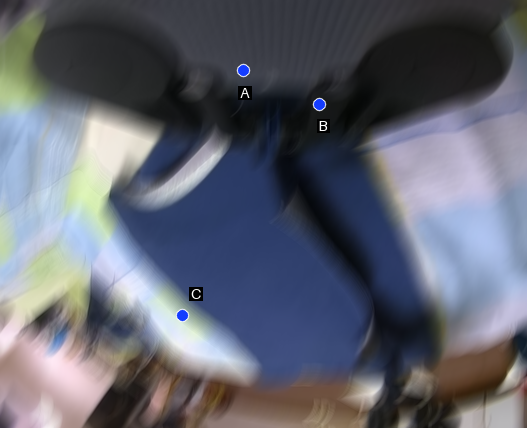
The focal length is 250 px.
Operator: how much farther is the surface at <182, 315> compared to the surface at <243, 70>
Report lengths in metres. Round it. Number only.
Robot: 0.44
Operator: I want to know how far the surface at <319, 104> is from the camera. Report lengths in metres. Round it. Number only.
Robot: 0.07
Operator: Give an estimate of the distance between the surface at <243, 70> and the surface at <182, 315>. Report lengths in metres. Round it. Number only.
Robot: 0.55
